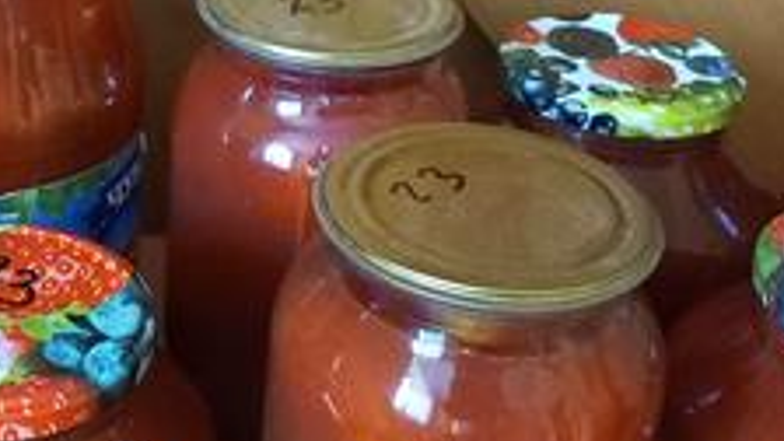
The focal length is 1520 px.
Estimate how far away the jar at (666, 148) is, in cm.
59.0
